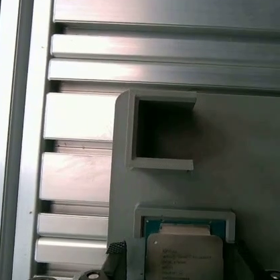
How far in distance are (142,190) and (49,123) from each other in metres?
0.08

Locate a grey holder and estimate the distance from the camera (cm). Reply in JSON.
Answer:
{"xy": [183, 214], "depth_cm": 15.1}

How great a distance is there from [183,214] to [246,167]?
0.05 metres

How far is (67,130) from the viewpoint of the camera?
179mm

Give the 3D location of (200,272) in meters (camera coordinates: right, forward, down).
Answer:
(0.033, 0.141, 0.072)

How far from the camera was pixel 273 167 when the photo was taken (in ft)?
0.52

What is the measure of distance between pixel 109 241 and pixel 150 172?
0.155ft

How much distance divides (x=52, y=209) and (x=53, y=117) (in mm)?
61

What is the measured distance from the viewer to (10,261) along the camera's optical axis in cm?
17.9

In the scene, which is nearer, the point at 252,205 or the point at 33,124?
the point at 252,205

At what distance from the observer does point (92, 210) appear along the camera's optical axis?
176 mm

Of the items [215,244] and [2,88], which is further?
[2,88]

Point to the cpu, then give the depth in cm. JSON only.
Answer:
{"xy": [184, 270], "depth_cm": 14.1}

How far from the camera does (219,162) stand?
16.1 cm

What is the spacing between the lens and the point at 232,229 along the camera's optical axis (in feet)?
0.49

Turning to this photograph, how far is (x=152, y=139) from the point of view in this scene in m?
0.17

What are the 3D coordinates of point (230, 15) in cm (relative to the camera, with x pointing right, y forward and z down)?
(6.1, 17.3, -8.3)

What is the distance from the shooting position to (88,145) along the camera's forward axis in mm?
180
